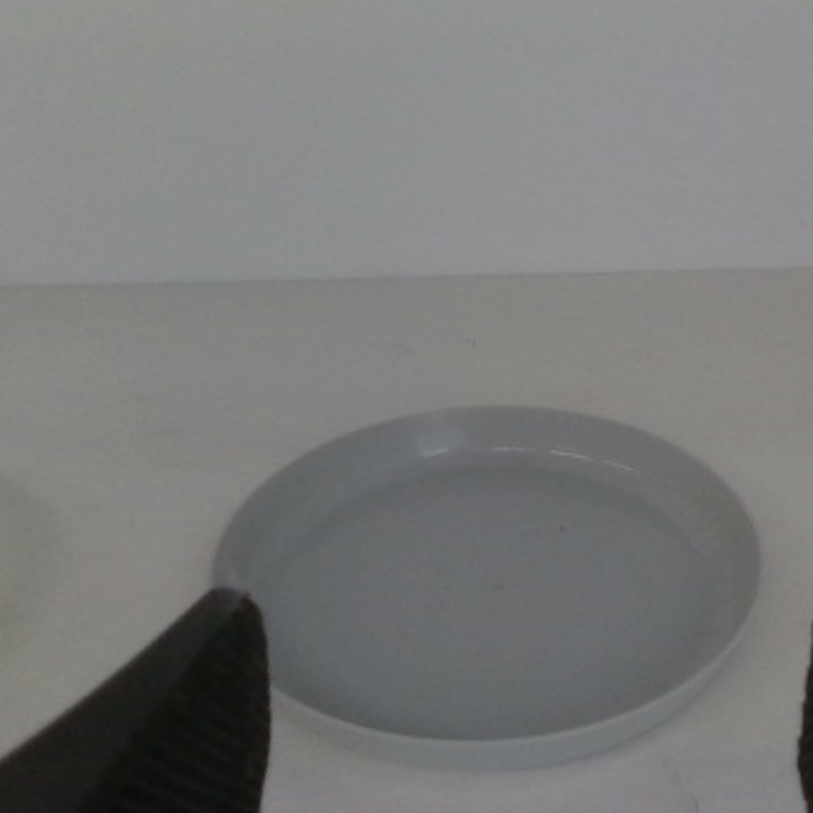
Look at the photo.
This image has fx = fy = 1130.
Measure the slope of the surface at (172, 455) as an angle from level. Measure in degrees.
around 0 deg
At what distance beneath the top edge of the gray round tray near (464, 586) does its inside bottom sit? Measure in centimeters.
around 1.6 centimeters
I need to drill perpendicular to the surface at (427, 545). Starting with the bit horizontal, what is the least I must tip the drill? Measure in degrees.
around 90 deg
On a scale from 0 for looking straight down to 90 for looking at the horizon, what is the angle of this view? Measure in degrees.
around 62 deg
